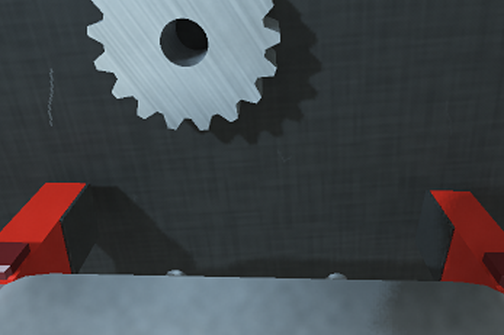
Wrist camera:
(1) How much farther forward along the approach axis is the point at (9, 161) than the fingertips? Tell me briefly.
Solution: The point at (9, 161): 0.9 cm.
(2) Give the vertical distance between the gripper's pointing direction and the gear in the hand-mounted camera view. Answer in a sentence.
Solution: Nudge it 5.6 cm up.
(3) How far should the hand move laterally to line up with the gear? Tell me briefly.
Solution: Estimate: 2.4 cm left.
